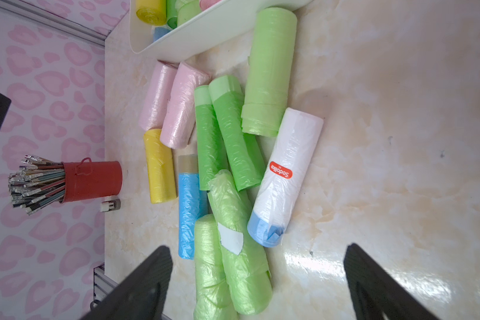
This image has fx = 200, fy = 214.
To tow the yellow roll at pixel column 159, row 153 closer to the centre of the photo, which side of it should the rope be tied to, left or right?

Right.

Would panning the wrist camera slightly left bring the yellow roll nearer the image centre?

Yes.

